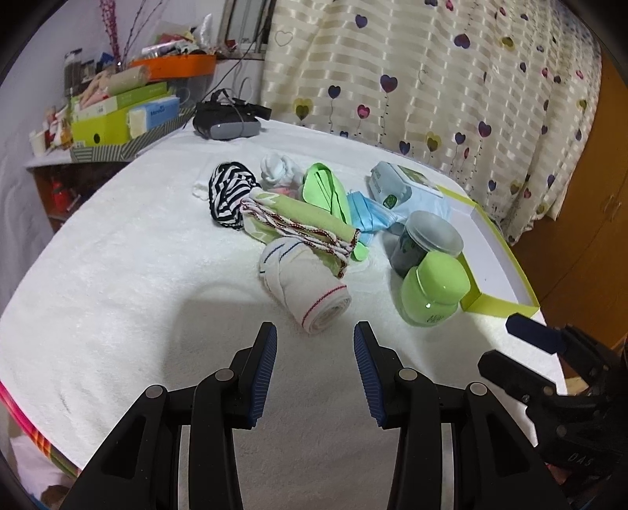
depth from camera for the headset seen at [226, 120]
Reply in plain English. It's roughly 400 mm from the lens.
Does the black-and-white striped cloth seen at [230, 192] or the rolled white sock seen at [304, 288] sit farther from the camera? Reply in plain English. The black-and-white striped cloth.
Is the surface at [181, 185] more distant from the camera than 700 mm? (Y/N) N.
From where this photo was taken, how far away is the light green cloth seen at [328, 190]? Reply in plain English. Estimated at 248 mm.
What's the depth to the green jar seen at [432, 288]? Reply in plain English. 184 mm from the camera.
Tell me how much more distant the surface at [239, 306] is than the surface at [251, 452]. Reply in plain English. The gap is 75 mm.
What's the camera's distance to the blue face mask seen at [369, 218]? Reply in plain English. Roughly 259 mm from the viewpoint.
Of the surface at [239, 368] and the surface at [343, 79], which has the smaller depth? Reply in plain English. The surface at [239, 368] sits closer.
